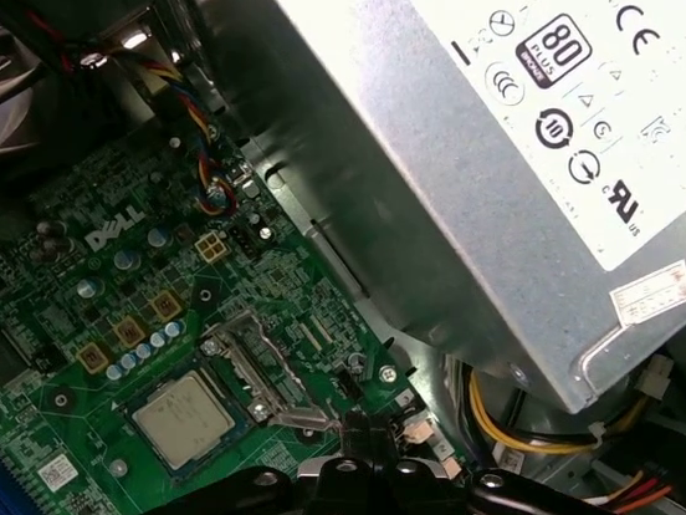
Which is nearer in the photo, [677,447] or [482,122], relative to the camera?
[482,122]

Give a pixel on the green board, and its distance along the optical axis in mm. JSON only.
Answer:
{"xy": [98, 307], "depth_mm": 210}

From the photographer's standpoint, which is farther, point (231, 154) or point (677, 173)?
point (231, 154)

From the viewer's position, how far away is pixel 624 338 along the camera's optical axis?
8.3 cm

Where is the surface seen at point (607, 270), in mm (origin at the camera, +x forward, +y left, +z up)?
(83, -45, -2)

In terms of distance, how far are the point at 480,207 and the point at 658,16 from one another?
4.6 cm

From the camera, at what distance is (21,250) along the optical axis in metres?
0.21

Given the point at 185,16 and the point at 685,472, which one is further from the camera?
the point at 685,472

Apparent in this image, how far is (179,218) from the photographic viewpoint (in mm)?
215

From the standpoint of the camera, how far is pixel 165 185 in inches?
8.47

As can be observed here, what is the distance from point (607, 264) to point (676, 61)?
0.04 meters

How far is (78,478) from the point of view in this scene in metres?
0.21

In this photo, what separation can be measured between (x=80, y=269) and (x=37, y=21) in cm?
12.6

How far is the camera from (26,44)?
4.27 inches

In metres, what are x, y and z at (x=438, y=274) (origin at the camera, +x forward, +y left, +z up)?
(0.100, -0.019, -0.003)

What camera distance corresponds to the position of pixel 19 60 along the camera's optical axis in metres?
0.14

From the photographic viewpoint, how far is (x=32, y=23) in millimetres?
106

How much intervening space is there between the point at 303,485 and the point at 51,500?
0.16 meters
